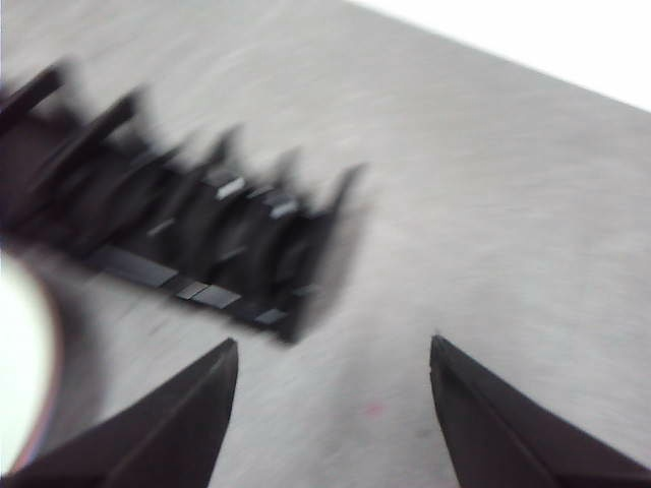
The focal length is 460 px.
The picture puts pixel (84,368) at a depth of 11.5 inches.
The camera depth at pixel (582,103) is 24.5 inches.
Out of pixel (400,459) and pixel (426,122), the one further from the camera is pixel (426,122).
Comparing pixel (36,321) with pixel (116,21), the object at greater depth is pixel (116,21).
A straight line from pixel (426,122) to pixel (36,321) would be 16.5 inches long.
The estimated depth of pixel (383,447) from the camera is 11.9 inches.
